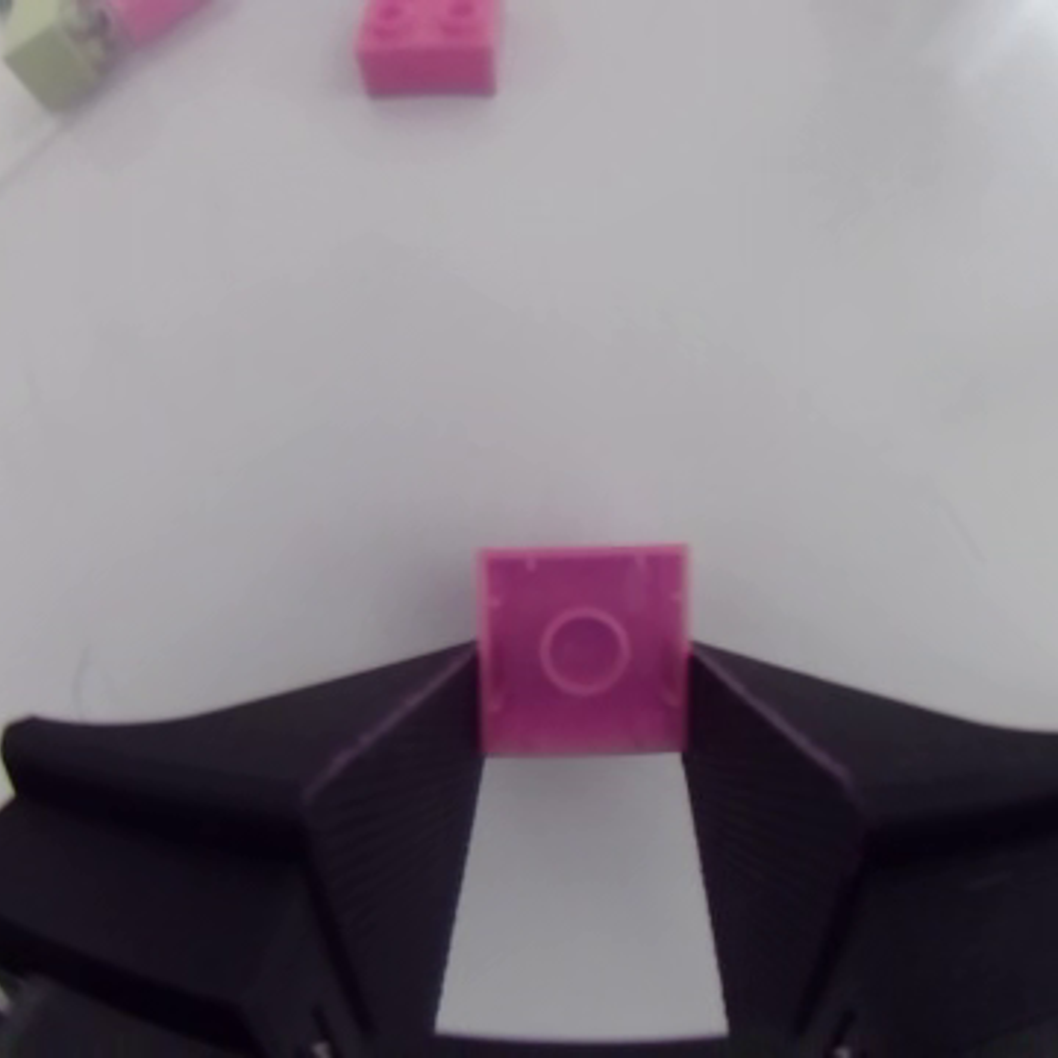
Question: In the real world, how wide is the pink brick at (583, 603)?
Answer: About 0.031 metres.

